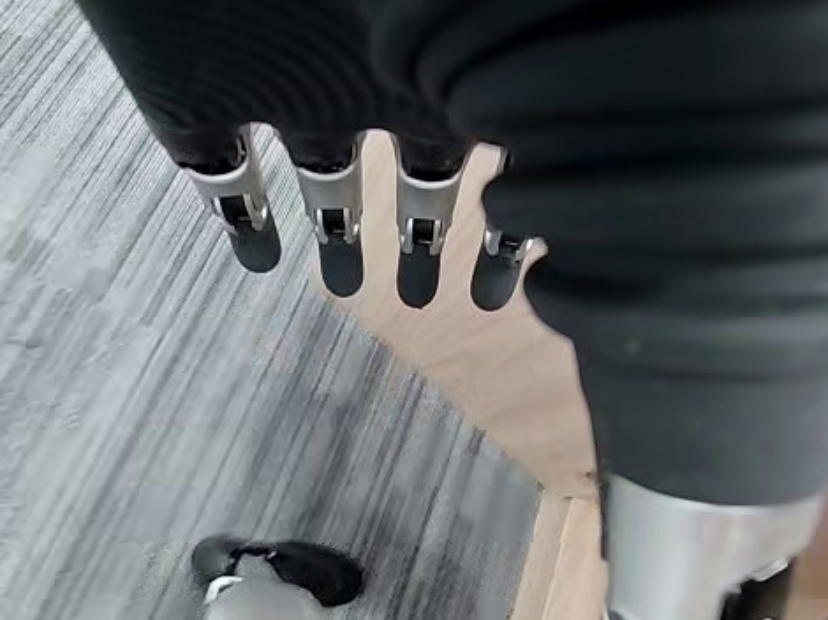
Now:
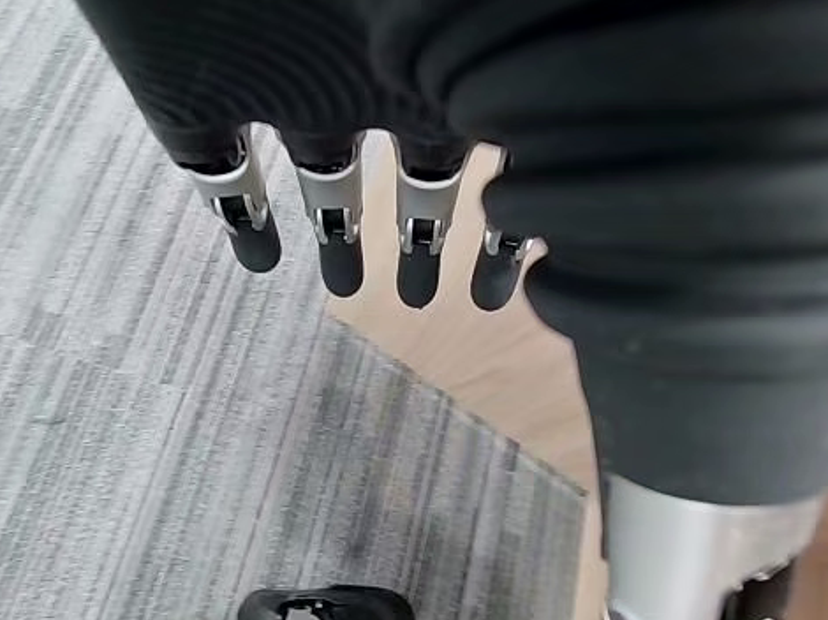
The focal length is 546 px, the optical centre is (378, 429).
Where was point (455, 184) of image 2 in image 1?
on the gripper
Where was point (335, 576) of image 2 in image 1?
[291, 532]
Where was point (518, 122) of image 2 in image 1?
on the gripper
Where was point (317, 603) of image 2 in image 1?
[271, 552]
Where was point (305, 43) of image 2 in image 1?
on the gripper
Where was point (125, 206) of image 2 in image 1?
[126, 148]
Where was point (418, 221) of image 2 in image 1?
on the gripper
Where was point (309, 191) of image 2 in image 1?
on the gripper
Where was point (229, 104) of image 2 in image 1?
on the gripper
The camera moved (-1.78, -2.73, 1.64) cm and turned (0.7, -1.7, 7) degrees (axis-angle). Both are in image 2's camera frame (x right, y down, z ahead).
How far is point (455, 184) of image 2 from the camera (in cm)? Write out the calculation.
Same point in image 1: it moves with the camera, so can't triangulate
Depth by eye ≈ 13.3 cm
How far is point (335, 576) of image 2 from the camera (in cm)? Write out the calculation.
Same point in image 1: (291, 532)
Lens distortion: small
Without the rotation = (291, 532) rotated by (-0.7, 1.7, -7) degrees = (321, 547)
Parallax in y = 547 - 576 = -29 px
Pixels from centre = 547 - 429 = 118 px
Depth = (focal length * move down - pixels from centre * move ahead) / parallax = (546 * (-2.73) - 118 * 1.64) / (-29) = (-1490.58 - 193.52) / (-29) = -1684.1 / (-29) = 58.1 cm
